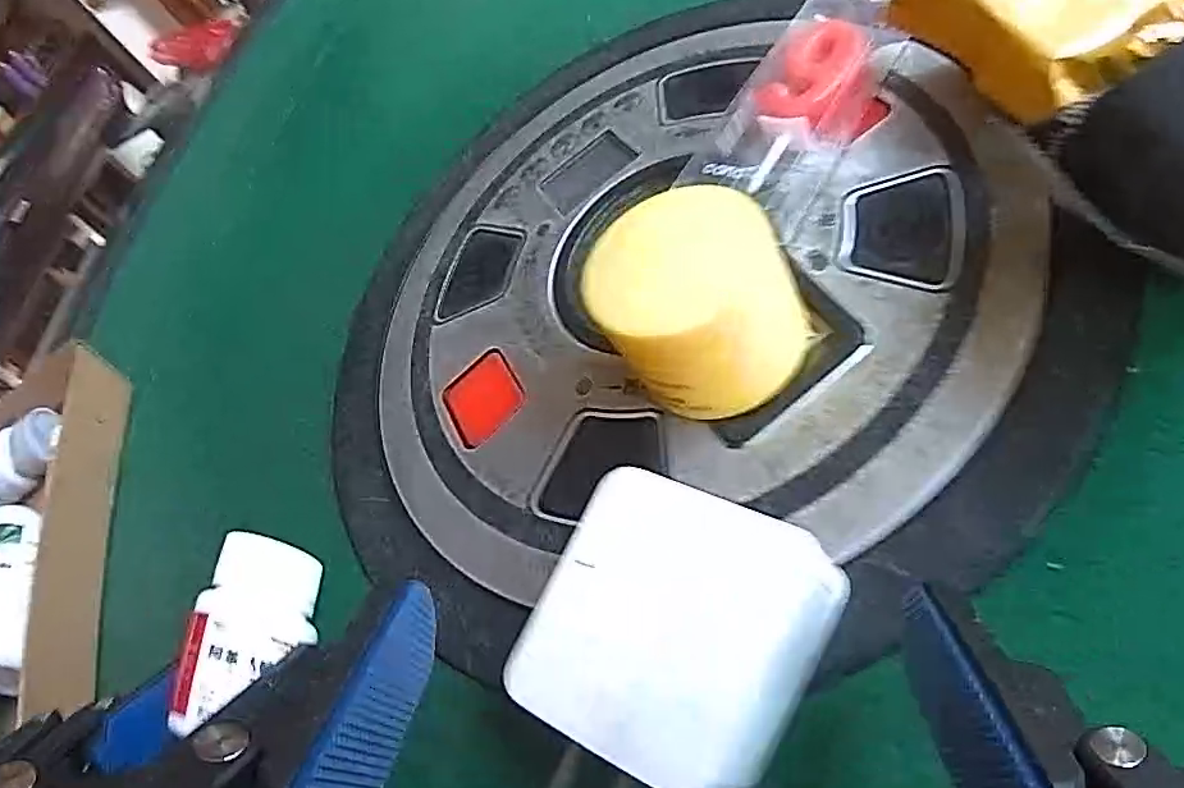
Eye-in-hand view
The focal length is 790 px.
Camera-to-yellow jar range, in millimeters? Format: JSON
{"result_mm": 149}
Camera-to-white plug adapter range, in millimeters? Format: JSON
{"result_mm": 124}
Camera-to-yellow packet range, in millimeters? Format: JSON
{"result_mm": 159}
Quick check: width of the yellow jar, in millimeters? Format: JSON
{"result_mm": 39}
